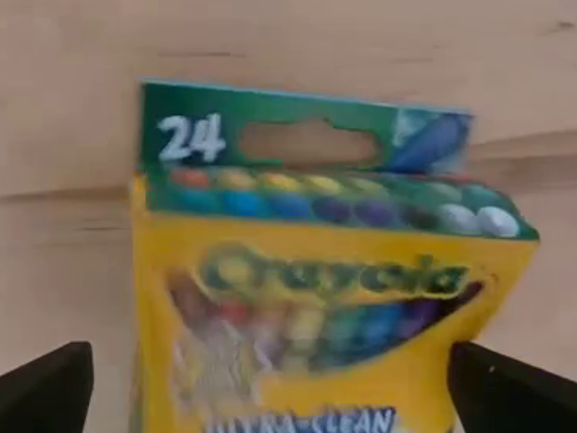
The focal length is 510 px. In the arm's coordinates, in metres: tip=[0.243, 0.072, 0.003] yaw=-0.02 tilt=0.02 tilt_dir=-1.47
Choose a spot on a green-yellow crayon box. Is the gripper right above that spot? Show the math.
Green-yellow crayon box: at (319, 366)
Spot straight below the gripper: (279, 360)
Offset right in the picture ~ 0.008 m
Offset up in the picture ~ -0.001 m
Picture right, in the arm's axes = (cos(yaw), sin(yaw)) = (cos(-0.02), sin(-0.02)) = (1.000, -0.020)
Picture up, in the arm's axes = (-sin(yaw), cos(yaw)) = (0.020, 1.000)
Move = offset right * picture right + offset up * picture up = 0.008 * (1.000, -0.020) + (-0.001) * (0.020, 1.000) = (0.008, -0.001) m
Goal = tip + move = (0.243, 0.072) + (0.008, -0.001) = (0.251, 0.071) m
Distance to move = sqrt(0.008**2 + (-0.001)**2) = 0.008 m
Lined up (within 0.02 m)? 0.008 < 0.02, so yes
